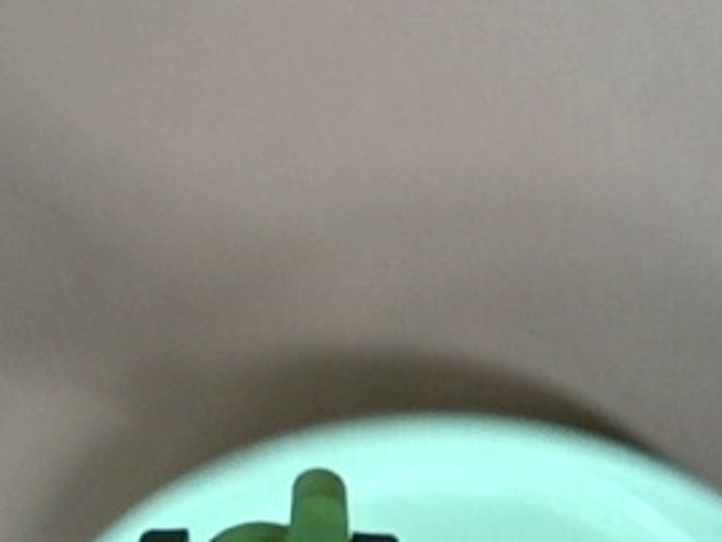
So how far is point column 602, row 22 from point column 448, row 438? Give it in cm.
8.9 centimeters

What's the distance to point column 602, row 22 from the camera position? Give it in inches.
8.2 inches

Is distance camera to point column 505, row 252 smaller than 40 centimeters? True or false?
true

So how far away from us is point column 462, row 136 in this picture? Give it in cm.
21.5 centimeters

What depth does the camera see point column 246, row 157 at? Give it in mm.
216 millimeters

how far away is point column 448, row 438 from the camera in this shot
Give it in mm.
217 millimeters

